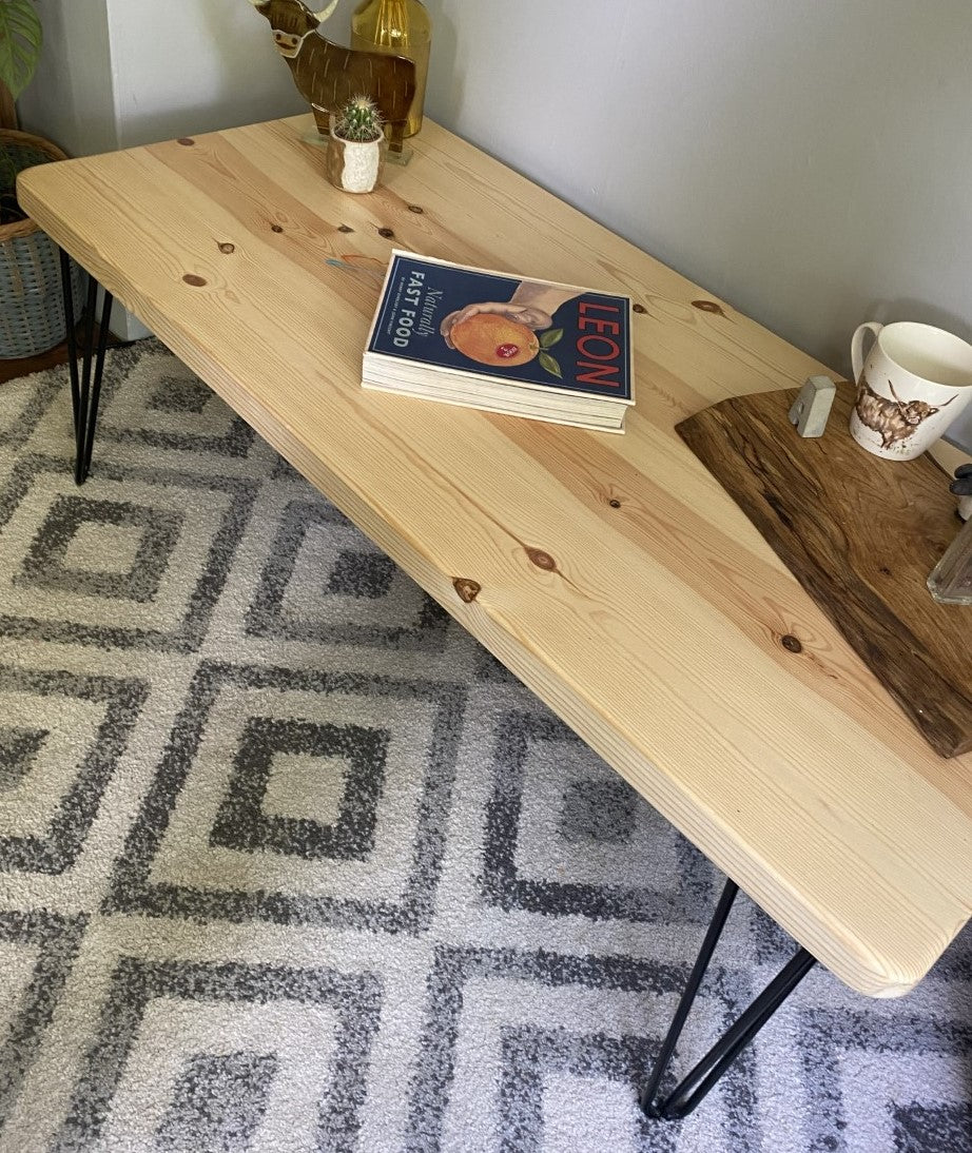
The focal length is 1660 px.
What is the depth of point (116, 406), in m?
2.039
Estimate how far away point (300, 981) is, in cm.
153.0
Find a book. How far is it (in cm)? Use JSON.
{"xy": [501, 343], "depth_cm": 153.6}
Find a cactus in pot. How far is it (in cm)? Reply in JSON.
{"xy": [356, 147], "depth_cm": 171.5}
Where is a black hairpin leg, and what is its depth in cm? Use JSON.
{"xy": [734, 1033], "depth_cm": 134.2}
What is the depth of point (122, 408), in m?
2.037
